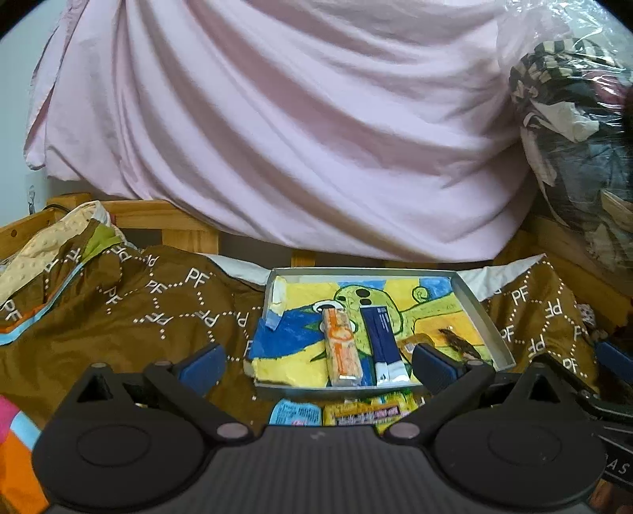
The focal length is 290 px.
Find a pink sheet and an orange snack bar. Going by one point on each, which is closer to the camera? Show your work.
Pink sheet: at (284, 126), depth: about 46.8 cm
Orange snack bar: at (341, 348), depth: about 37.2 cm
Comparison: 37.2 < 46.8
Closer to the camera: orange snack bar
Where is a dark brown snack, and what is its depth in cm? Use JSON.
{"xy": [459, 340], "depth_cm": 40.2}
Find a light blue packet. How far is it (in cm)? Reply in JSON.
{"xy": [296, 412], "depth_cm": 30.6}
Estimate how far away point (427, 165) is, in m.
0.528
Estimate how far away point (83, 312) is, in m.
0.292
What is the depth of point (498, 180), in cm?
54.8
